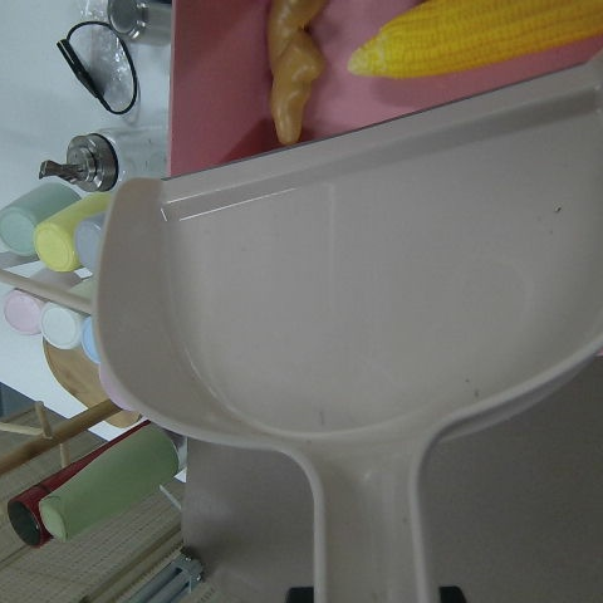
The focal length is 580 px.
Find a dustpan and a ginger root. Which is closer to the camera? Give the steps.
Dustpan: at (349, 300), depth ≈ 23.8 cm
Ginger root: at (294, 55), depth ≈ 43.8 cm
Depths: 23.8 < 43.8
Answer: dustpan
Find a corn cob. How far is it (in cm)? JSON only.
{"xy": [441, 37], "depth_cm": 36.9}
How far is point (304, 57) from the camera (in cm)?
43.7
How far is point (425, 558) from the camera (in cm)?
13.5
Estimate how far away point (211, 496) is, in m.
0.66
